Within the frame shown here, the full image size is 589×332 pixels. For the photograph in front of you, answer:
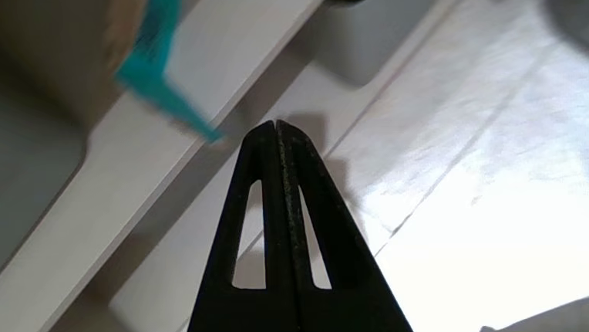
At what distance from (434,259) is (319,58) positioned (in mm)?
329

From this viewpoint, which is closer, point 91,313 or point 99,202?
point 99,202

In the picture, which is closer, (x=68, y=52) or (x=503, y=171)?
(x=68, y=52)

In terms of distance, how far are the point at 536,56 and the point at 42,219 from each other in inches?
27.61

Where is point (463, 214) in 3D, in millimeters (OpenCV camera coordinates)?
(238, 68, 746)

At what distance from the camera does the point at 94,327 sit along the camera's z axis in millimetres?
669

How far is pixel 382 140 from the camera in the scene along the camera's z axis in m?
0.772

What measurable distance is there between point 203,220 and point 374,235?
0.253 metres

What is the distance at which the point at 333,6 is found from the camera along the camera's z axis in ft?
1.574

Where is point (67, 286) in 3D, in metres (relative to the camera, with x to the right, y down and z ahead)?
(-0.165, 0.088, 0.346)

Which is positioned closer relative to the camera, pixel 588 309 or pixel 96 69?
pixel 96 69

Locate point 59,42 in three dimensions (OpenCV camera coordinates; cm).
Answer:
(-18.1, -9.5, 36.4)

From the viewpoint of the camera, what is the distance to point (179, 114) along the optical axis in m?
0.322

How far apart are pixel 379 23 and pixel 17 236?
1.487 feet

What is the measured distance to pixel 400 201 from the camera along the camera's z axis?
0.757 metres

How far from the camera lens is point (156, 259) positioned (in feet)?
2.431

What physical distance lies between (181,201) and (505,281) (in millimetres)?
466

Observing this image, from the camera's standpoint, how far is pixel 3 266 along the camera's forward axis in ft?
1.129

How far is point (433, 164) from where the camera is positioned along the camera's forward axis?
759 mm

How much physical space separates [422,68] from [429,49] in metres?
0.032

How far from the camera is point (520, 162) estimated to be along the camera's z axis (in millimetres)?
746
